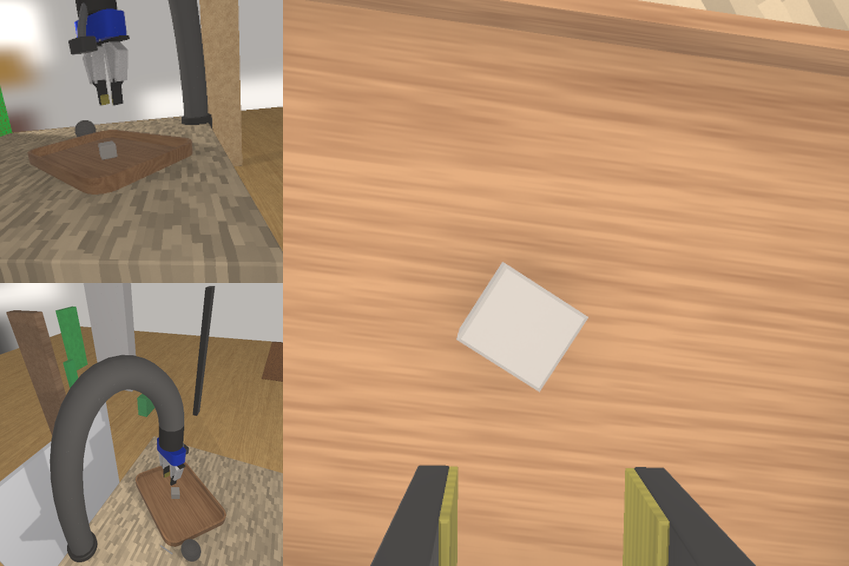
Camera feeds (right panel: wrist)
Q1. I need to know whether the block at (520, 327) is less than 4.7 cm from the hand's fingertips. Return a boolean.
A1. false

